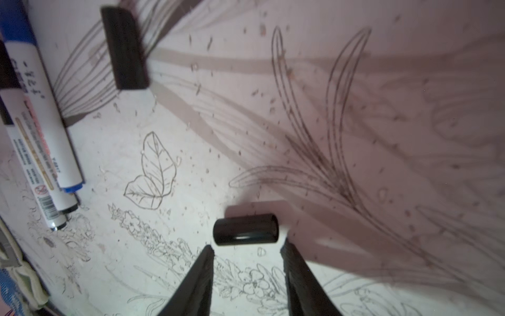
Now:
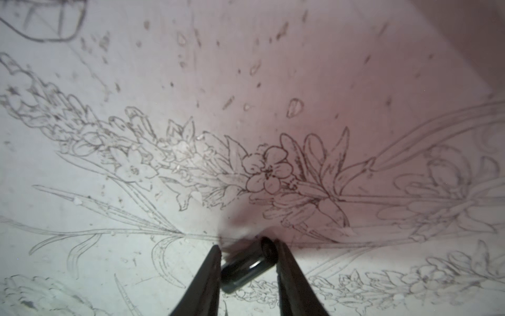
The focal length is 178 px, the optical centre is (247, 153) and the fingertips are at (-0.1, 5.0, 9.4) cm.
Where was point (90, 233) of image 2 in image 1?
[158, 298]
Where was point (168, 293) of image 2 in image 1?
out of view
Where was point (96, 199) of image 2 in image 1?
[162, 279]
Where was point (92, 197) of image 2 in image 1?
[161, 277]
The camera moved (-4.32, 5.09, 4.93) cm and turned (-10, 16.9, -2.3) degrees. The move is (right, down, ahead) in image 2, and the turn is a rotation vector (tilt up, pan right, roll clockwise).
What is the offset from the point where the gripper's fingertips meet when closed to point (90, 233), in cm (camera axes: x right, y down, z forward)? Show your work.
Same point in image 1: (158, 298)
Lens distortion: small, but non-square pixels can throw off triangulation
Depth by eye ~ 10.8 cm
Right of the camera ~ -9.6 cm
Down from the camera ~ 4.5 cm
From the fingertips = (right, down, depth) - fingertips = (-9.6, 4.5, 10.8) - (-0.1, 5.0, 9.4) = (-9.5, -0.5, 1.4) cm
If I closed now, would that point be between the fingertips? no
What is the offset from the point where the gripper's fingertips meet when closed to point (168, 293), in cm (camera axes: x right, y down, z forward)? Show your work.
Same point in image 1: out of view, so can't triangulate
Depth by eye ~ 12.8 cm
Right of the camera ~ -5.7 cm
Down from the camera ~ 9.4 cm
From the fingertips = (right, down, depth) - fingertips = (-5.7, 9.4, 12.8) - (-0.1, 5.0, 9.4) = (-5.6, 4.4, 3.4) cm
If I closed now, would that point be between the fingertips? no
